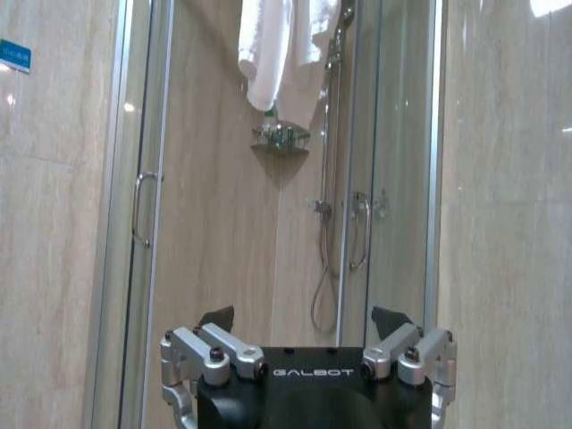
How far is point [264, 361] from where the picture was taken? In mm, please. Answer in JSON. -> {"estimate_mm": 128}
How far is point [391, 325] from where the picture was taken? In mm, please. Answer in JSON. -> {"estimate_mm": 169}
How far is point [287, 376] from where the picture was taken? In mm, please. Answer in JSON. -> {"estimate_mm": 124}
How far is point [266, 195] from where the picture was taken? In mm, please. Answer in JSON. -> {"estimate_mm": 1576}
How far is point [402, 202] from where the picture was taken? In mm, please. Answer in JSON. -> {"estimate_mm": 1089}
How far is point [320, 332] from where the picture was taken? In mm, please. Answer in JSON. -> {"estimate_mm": 1319}
